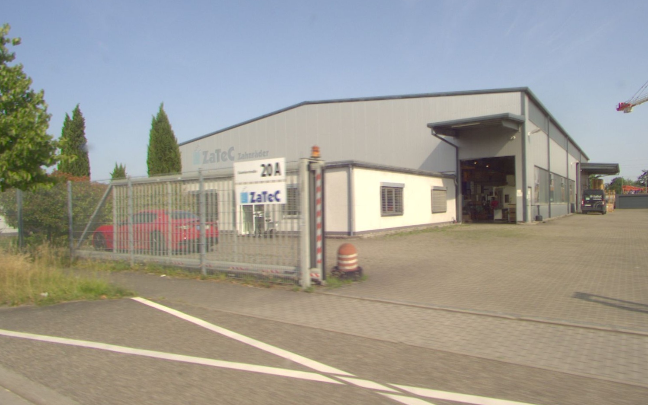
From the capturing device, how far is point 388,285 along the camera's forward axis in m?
7.43

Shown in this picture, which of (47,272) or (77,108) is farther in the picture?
(77,108)

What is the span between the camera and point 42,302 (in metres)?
6.88

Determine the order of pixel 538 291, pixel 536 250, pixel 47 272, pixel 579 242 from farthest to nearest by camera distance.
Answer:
pixel 579 242, pixel 536 250, pixel 47 272, pixel 538 291

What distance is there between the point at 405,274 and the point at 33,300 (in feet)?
20.9

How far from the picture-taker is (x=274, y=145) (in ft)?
119

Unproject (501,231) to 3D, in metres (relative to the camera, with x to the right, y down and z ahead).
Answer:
(8.28, 1.32, 19.23)

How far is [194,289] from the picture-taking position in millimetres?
7425

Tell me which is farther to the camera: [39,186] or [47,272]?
[39,186]

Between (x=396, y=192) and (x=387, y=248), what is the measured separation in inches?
280

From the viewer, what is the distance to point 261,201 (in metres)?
7.66

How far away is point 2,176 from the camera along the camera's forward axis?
8.08 meters

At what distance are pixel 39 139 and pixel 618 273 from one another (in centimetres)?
1135

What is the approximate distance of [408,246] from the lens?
1393cm

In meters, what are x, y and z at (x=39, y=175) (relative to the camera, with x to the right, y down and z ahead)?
(-5.59, -0.51, 8.78)

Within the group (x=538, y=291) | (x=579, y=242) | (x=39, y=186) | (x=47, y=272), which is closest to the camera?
(x=538, y=291)

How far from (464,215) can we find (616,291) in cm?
2375

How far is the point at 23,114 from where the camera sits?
8371 mm

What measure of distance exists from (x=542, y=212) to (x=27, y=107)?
28.7 metres

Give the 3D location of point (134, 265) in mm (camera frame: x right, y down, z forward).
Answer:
(-4246, 1377, 9858)

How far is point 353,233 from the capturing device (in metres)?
17.1

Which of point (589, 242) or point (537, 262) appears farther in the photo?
point (589, 242)

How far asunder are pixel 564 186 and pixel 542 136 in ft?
44.5
